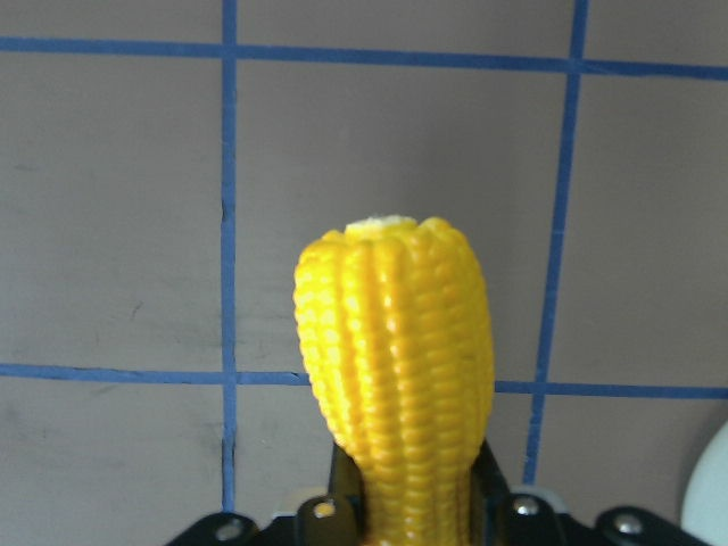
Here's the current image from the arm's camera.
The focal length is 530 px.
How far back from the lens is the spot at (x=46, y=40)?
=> ~358 millimeters.
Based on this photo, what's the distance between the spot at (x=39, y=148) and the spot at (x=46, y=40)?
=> ~73 millimeters.
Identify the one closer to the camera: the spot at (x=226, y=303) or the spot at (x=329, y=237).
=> The spot at (x=329, y=237).
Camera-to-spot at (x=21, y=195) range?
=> ~376 millimeters.
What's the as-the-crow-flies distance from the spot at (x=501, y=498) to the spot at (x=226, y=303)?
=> ~307 millimeters.
